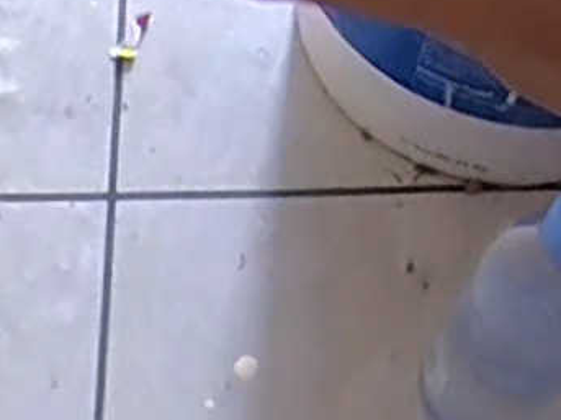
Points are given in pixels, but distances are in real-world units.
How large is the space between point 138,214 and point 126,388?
105 millimetres

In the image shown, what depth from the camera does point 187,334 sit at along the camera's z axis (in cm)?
65.0

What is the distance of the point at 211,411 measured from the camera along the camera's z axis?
634mm

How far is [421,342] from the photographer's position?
2.135ft

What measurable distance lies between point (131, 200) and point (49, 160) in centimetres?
5.9

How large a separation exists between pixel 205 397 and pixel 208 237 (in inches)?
3.73

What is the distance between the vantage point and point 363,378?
2.114 feet

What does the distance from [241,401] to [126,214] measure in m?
0.13

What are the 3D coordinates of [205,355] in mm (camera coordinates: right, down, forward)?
(-42, 80, 646)

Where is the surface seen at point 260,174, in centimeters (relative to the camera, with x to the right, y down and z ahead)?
(-1.2, -2.2, 70.7)

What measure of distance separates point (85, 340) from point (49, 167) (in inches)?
4.59

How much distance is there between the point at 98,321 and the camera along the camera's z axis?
65.2 centimetres

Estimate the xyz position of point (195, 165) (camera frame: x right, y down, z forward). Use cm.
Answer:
(-5.2, -2.8, 71.0)

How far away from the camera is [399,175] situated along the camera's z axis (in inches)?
27.57

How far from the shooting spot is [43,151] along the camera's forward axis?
2.313ft

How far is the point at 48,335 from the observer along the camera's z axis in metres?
0.65

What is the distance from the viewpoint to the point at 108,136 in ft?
2.33
